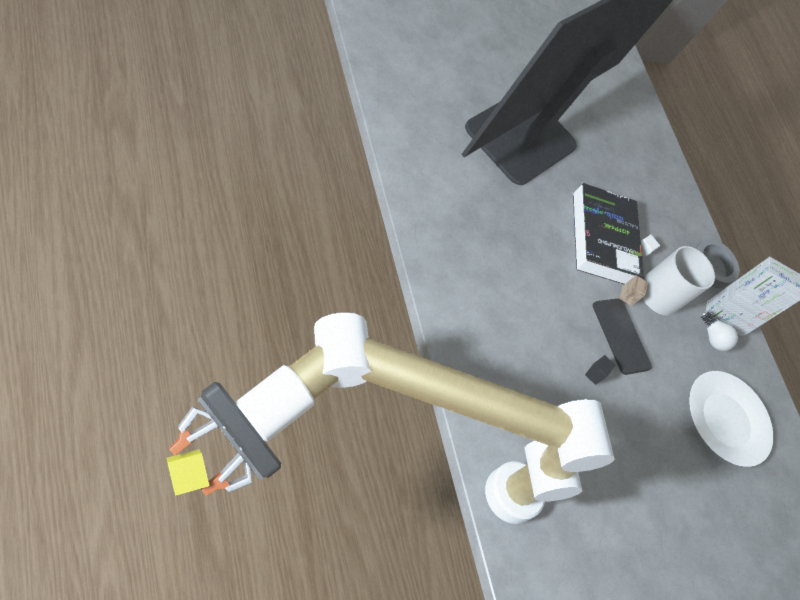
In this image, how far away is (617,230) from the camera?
1.751m

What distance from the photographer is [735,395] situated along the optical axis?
1703 mm

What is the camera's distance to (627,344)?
1.656 meters

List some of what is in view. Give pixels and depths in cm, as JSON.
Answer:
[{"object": "plate", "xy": [731, 418], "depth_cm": 167.5}, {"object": "block", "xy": [633, 290], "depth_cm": 168.5}]

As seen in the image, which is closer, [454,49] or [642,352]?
[642,352]

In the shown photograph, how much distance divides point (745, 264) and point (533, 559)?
6.427 feet

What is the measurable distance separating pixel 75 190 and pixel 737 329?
5.007ft

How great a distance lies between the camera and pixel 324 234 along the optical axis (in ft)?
7.855

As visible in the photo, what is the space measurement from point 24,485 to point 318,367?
973 mm

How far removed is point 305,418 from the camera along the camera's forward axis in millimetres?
2118

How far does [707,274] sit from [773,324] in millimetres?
1377

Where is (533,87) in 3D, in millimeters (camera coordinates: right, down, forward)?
(224, -357, 1522)

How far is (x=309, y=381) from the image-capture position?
1134 mm

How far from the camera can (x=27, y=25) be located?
234.2 centimetres

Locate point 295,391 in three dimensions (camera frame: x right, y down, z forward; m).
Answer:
(-0.130, 0.114, 1.123)

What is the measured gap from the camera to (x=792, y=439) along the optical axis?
5.633ft

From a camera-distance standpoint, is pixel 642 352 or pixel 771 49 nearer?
pixel 642 352
